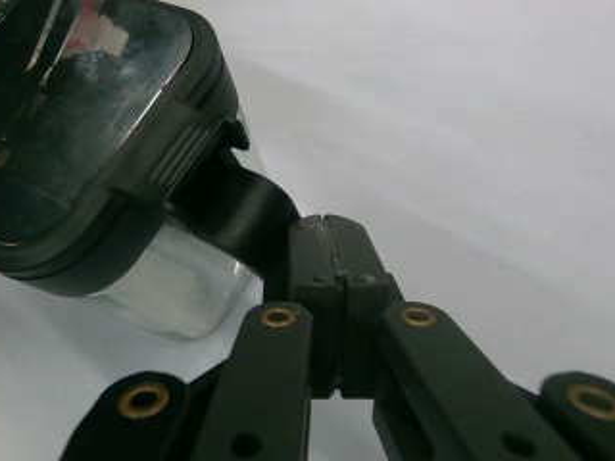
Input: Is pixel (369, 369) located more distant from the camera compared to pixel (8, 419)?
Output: No
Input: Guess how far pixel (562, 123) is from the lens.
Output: Approx. 16.6 centimetres
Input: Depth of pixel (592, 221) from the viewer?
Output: Approx. 14.7 centimetres
